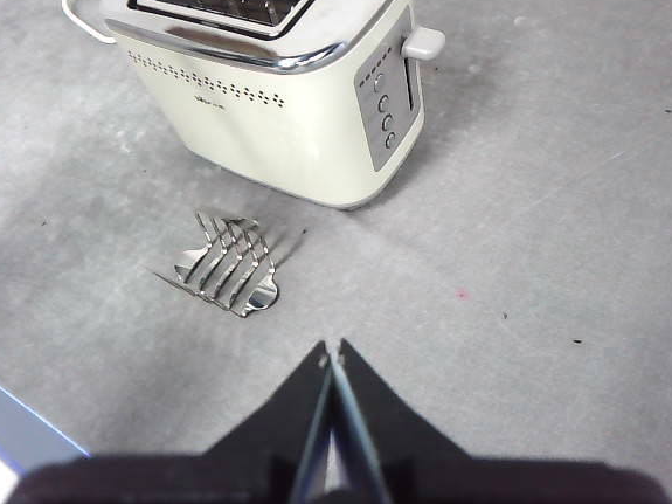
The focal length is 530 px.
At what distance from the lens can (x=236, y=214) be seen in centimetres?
52.2

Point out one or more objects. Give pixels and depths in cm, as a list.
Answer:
- toaster [290,78]: 35.4 cm

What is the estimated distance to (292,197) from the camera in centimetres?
51.8

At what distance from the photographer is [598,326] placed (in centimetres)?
39.3

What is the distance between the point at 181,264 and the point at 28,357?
0.160m

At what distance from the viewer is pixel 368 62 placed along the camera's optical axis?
37.4cm

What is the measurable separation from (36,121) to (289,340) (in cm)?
47.4

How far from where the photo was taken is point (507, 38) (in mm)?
569

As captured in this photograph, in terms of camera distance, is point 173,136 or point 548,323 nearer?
point 548,323

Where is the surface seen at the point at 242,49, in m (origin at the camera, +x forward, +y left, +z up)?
(0.362, 0.064, 0.139)

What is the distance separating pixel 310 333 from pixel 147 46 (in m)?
0.263

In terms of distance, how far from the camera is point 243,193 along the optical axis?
0.534 metres

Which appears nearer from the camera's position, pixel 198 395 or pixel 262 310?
pixel 198 395

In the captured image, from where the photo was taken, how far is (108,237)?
541 mm

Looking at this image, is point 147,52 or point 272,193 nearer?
point 147,52

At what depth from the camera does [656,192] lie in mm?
439

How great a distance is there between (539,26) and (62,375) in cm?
58.7

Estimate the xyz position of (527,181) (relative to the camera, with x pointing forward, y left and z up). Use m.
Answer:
(0.471, -0.170, 0.062)
